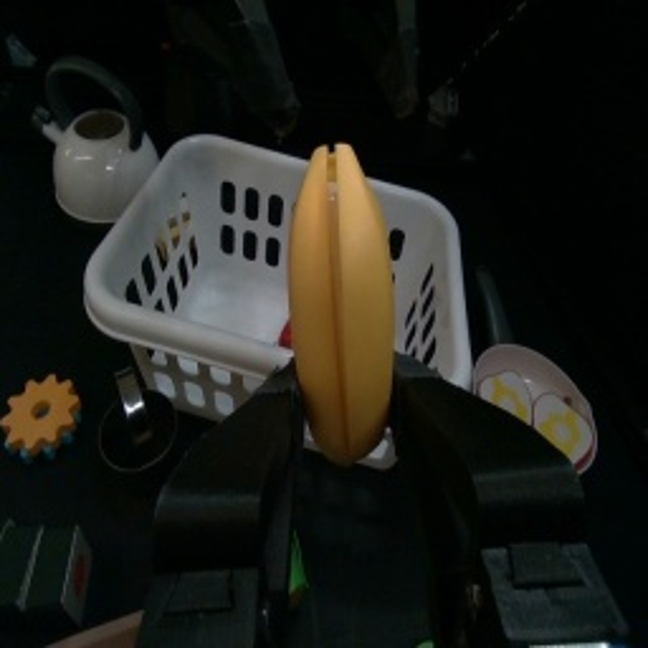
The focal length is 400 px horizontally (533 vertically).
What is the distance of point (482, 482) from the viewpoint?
7.3cm

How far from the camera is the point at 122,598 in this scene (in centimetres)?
27.9

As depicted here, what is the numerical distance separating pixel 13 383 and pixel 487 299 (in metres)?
0.52

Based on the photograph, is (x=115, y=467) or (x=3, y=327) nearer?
(x=115, y=467)

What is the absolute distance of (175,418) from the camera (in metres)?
0.32

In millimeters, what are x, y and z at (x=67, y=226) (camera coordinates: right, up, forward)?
(-329, 91, 500)

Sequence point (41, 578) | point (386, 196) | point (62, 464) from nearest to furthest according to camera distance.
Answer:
point (41, 578), point (62, 464), point (386, 196)

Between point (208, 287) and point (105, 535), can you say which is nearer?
point (105, 535)

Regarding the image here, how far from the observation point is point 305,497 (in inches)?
13.60

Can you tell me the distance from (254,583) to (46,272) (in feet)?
1.62

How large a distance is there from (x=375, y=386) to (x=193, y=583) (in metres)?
0.06

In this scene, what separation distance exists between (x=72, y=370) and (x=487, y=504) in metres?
0.41

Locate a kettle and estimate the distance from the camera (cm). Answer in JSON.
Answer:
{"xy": [89, 158], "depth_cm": 47.6}

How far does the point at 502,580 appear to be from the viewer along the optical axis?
68mm

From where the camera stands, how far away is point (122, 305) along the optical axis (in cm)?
28.6

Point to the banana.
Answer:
[345, 284]

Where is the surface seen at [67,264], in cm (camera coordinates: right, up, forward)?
(-30.4, 5.1, 46.2)

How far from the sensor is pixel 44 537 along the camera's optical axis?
0.861 feet

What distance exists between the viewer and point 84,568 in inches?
10.80
